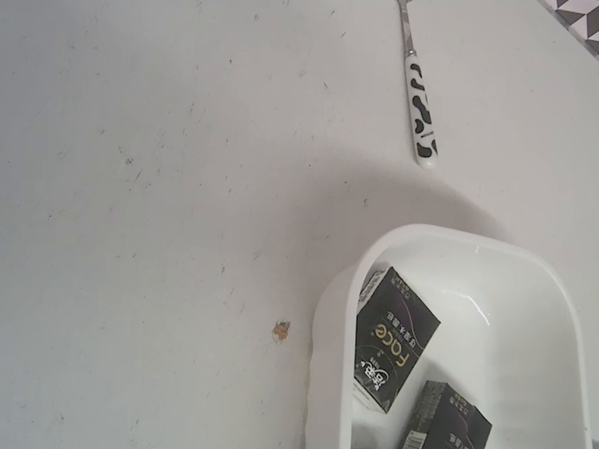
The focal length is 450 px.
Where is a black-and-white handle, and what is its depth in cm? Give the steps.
Location: (420, 103)
Edges: (413, 53), (428, 166)
Size in pixels = √((428 − 413)² + (166 − 53)²) = 114 px
True size ≈ 8.8 cm
Distance from the camera = focal length × true size ÷ size in pixels = 450 × 8.8 ÷ 114 = 34.7 cm
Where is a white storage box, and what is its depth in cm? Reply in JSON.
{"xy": [504, 346], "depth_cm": 31.6}
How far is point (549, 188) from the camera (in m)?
0.41
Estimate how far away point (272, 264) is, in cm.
26.7
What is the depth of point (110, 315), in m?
0.22
